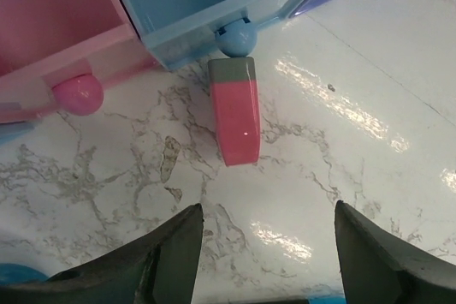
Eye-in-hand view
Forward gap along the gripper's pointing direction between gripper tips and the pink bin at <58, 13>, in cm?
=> About 8.7 centimetres.
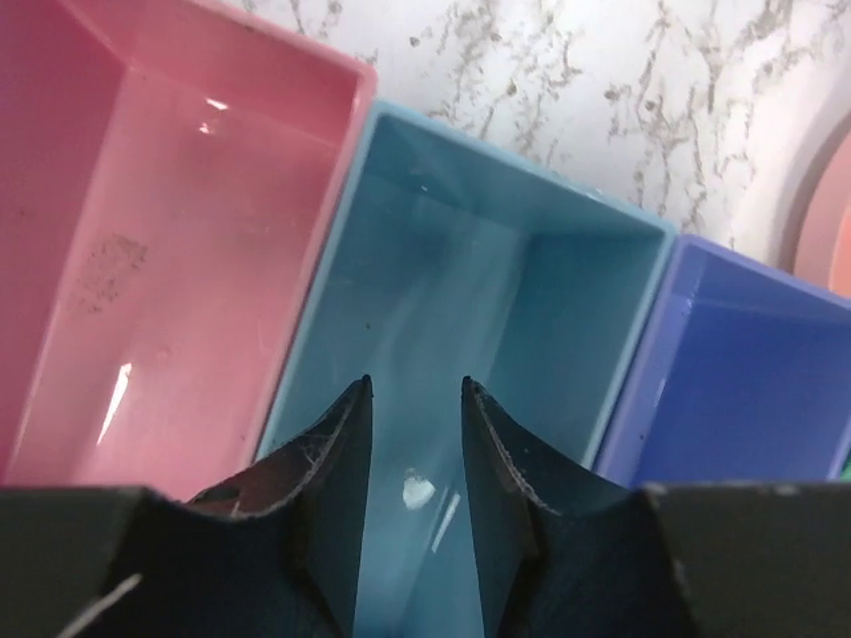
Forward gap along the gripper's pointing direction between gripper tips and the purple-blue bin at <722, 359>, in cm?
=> About 3.2 centimetres.
